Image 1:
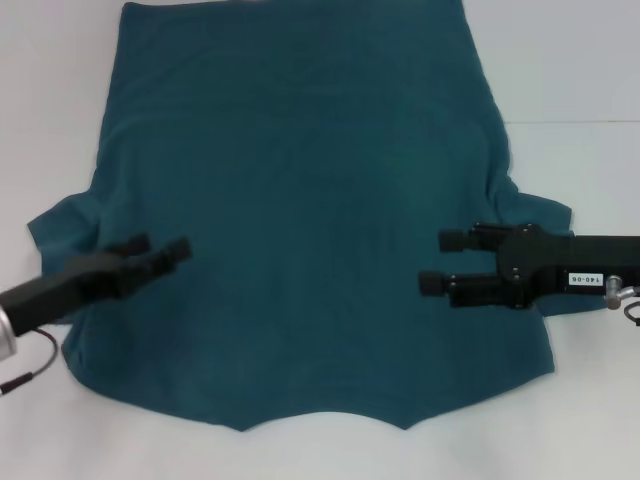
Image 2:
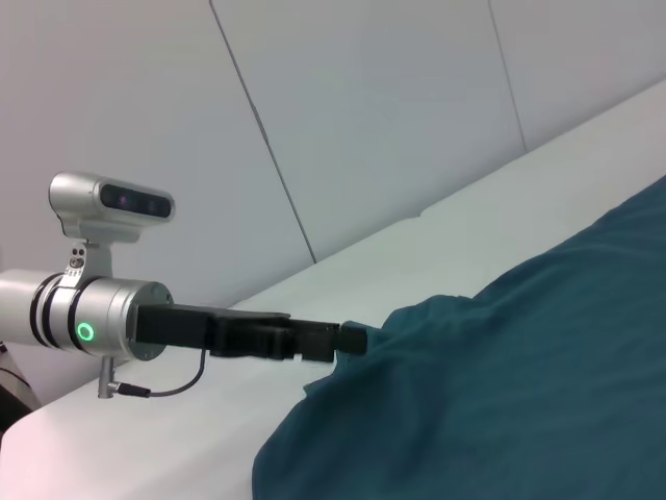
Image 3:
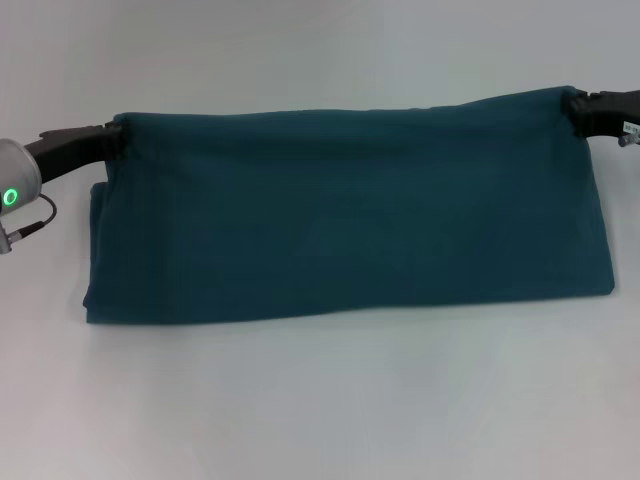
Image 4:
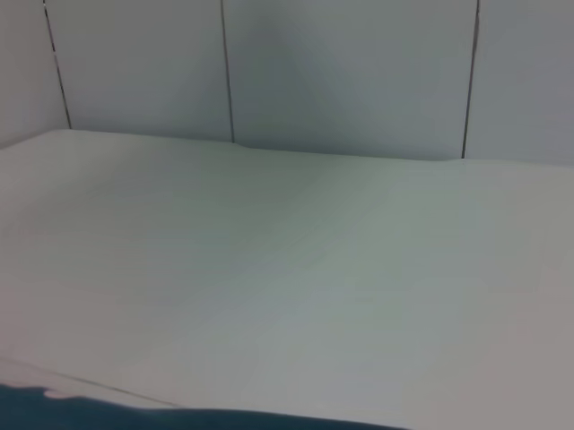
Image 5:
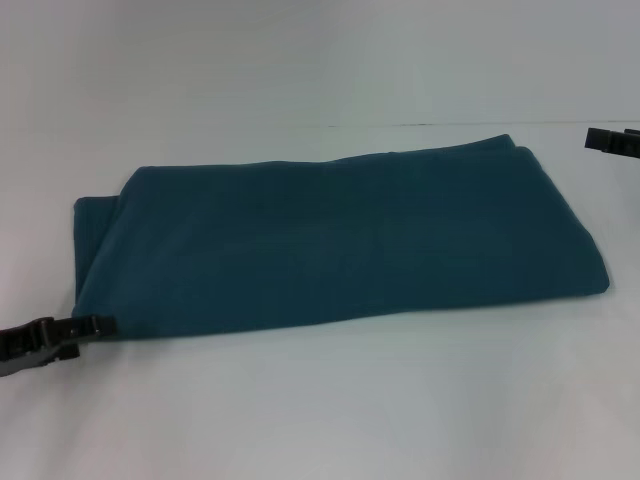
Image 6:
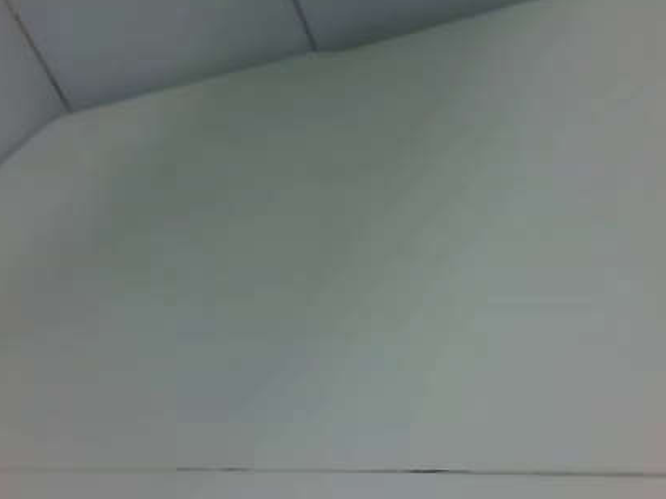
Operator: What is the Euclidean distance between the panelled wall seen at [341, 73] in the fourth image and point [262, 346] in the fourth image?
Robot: Approx. 52.7 cm.
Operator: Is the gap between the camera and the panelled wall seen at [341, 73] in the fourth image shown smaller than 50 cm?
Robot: Nope.
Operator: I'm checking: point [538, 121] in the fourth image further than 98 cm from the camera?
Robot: Nope.
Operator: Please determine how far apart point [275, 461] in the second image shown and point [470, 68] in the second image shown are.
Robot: Approx. 65.2 cm.
